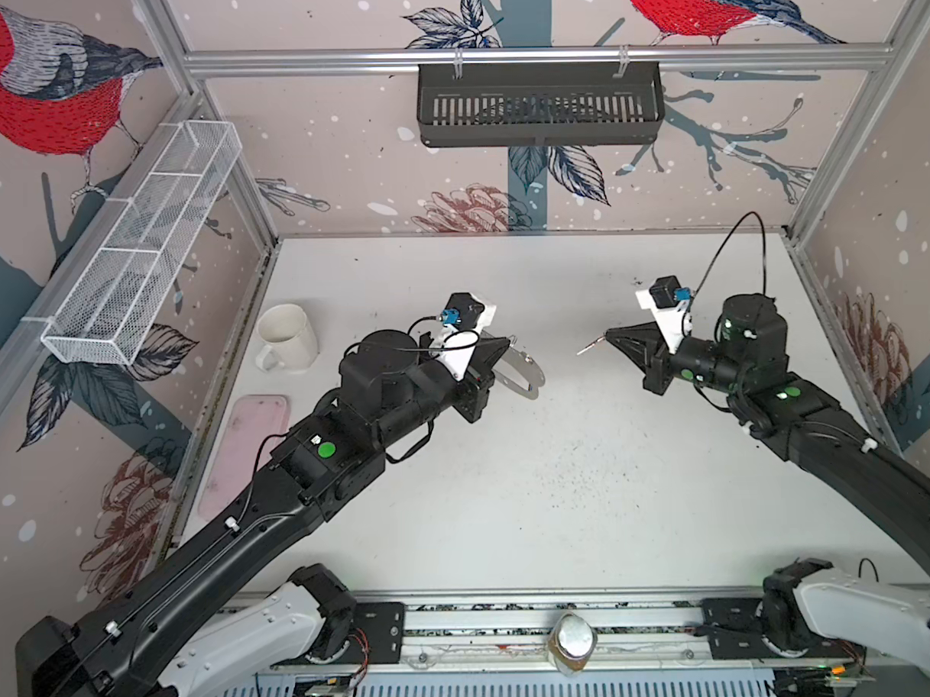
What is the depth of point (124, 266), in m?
0.776
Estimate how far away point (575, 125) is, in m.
1.089
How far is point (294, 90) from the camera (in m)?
1.042
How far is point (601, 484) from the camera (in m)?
0.882
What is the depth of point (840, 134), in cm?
107.8
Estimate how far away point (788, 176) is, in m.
1.183
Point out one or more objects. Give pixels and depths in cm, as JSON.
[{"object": "white ceramic mug", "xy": [288, 338], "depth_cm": 94.0}, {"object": "white wire mesh basket", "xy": [150, 229], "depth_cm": 82.9}, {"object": "aluminium base rail", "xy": [442, 634], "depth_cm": 75.9}]
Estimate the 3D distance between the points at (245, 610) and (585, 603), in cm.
44.4
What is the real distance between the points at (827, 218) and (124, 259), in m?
1.303
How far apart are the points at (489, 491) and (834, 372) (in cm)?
66.9
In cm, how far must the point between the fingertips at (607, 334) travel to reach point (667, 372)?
10.4
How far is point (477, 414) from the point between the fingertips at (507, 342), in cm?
10.6
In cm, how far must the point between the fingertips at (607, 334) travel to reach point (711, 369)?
14.9
